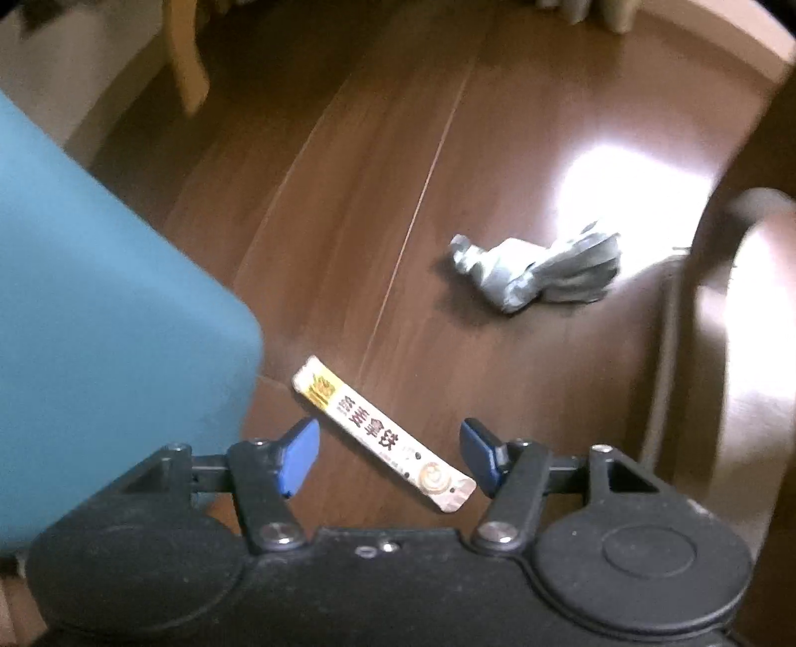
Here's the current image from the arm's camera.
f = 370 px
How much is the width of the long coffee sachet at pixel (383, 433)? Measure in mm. Looks like 28 mm.
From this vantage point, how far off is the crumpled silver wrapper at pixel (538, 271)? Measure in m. 0.260 m or so.
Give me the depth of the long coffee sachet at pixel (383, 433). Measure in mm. 255 mm or so.
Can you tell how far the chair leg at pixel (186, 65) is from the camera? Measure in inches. About 14.7 in.
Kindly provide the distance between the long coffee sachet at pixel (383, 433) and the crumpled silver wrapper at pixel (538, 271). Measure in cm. Somewhere around 16.4 cm.
